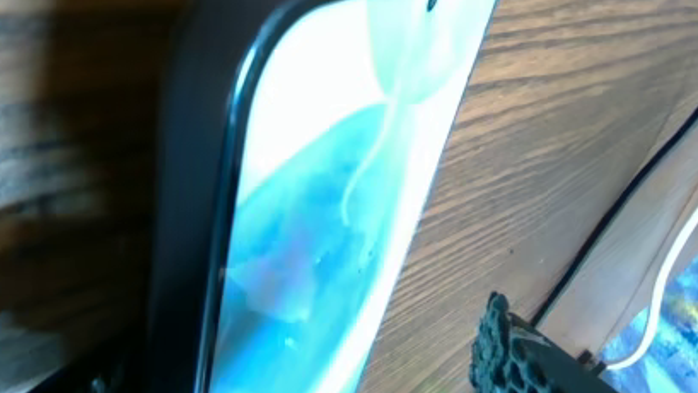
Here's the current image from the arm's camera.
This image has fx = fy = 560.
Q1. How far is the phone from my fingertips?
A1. 5.6 cm

